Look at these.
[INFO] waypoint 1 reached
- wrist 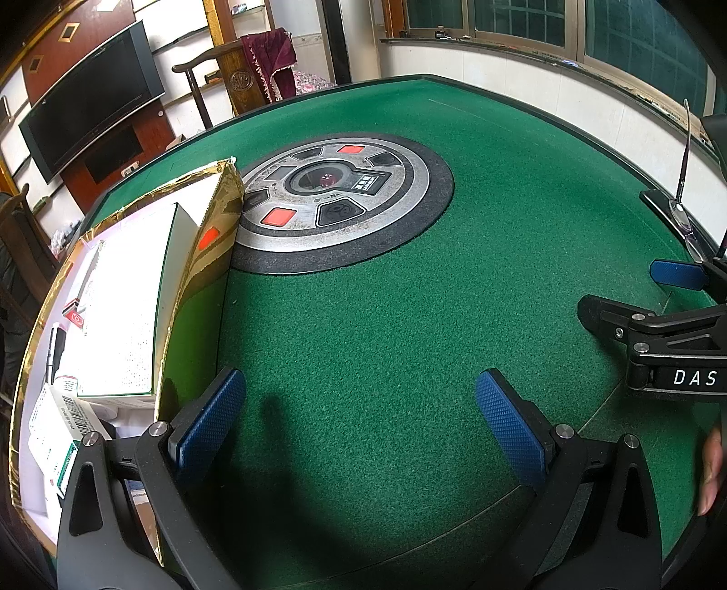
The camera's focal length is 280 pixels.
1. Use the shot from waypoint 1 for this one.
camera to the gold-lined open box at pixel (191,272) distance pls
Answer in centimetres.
Looks like 13.0 centimetres.
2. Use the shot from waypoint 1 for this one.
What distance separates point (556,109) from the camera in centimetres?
It's 72.5 centimetres away.
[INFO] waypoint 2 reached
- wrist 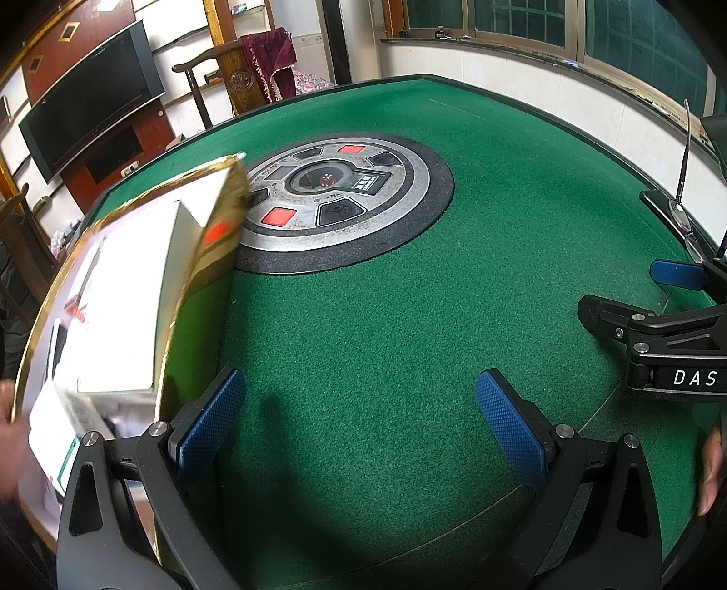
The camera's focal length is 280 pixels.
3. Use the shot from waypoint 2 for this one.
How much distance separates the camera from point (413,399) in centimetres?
Close to 11.5 centimetres.
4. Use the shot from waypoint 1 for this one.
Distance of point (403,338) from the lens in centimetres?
13.4 centimetres.
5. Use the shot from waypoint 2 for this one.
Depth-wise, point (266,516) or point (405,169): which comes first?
It looks like point (266,516) is nearer.
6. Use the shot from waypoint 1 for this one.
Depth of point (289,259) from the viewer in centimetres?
Somewhere near 17.2 centimetres.
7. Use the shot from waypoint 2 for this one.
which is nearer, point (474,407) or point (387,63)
Point (474,407) is closer.
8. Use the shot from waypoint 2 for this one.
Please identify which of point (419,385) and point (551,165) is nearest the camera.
I'd say point (419,385).
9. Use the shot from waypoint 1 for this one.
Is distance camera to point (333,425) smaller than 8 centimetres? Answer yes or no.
No
